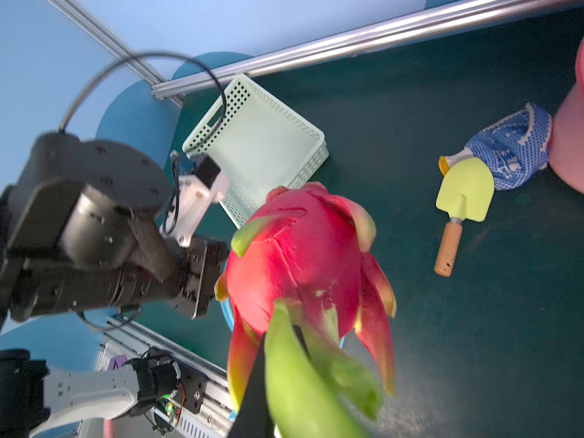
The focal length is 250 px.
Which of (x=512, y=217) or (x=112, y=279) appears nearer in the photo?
(x=112, y=279)

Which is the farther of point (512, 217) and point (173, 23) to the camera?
point (173, 23)

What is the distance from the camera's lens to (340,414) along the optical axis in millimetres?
61

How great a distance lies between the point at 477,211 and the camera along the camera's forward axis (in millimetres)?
427

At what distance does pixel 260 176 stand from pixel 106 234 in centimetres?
49.3

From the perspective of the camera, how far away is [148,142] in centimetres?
77.7

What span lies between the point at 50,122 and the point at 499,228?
0.958 metres

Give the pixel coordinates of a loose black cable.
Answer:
(146, 54)

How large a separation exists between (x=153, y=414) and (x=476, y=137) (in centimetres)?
84.5

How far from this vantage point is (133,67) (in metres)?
0.702

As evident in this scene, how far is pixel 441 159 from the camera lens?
45.9 cm

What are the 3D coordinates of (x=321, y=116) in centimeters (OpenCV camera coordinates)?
(6.7, -23.0, 59.1)

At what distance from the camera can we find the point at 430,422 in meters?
0.396

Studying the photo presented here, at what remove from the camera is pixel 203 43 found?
65.3 cm

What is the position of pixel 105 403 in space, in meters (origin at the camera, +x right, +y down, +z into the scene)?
(-0.299, 0.274, 0.377)

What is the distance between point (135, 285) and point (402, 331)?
1.349 feet

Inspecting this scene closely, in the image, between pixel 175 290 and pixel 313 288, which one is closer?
pixel 313 288

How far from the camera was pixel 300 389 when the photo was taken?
0.215 feet
